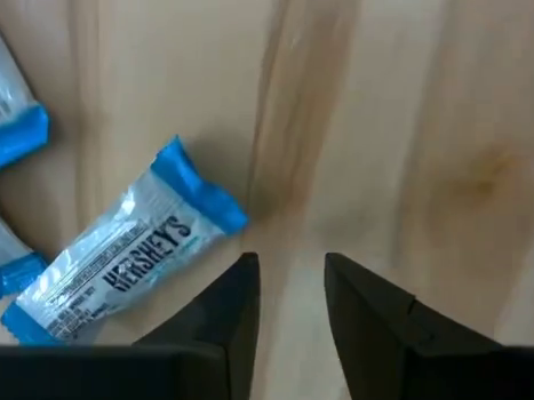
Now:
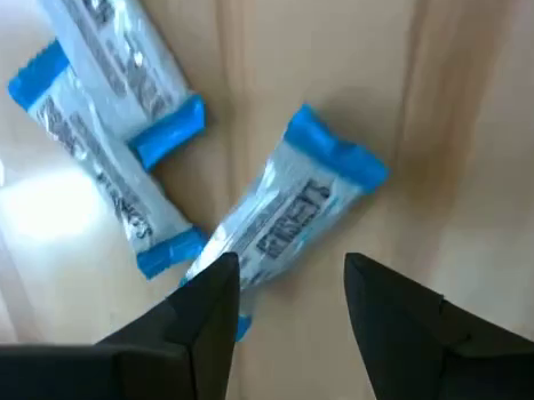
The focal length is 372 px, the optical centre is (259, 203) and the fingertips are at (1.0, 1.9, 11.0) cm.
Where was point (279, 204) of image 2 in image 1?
[135, 236]
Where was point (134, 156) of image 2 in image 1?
out of view
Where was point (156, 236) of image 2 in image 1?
out of view
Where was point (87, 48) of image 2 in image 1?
out of view
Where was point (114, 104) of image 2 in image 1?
out of view
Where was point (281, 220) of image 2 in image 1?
[135, 252]
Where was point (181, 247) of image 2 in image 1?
[15, 275]
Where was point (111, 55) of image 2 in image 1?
out of view
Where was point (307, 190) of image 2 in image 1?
[166, 225]
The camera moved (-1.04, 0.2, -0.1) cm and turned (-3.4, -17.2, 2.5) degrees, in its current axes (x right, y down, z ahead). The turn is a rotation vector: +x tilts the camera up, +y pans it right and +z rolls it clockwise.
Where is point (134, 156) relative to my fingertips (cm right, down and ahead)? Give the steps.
Same point in image 1: out of view, so can't triangulate
Estimated depth ≈ 13.4 cm
Right of the camera = (x − centre x) × depth / focal length = (134 − 259) × 13.4 / 372 = -4.5 cm
Down from the camera = (y − centre y) × depth / focal length = (156 − 203) × 13.4 / 372 = -1.7 cm
Offset = (right, down, depth) − fingertips = (-4.5, -1.7, 13.4) − (1.0, 1.9, 11.0) = (-5.5, -3.6, 2.4) cm
If I closed now, would that point be between the fingertips? no
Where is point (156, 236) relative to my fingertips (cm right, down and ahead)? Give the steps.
Same point in image 1: out of view, so can't triangulate
Estimated depth ≈ 14.7 cm
Right of the camera = (x − centre x) × depth / focal length = (156 − 259) × 14.7 / 372 = -4.1 cm
Down from the camera = (y − centre y) × depth / focal length = (236 − 203) × 14.7 / 372 = 1.3 cm
Offset = (right, down, depth) − fingertips = (-4.1, 1.3, 14.7) − (1.0, 1.9, 11.0) = (-5.1, -0.6, 3.7) cm
If I closed now, would that point be between the fingertips? no
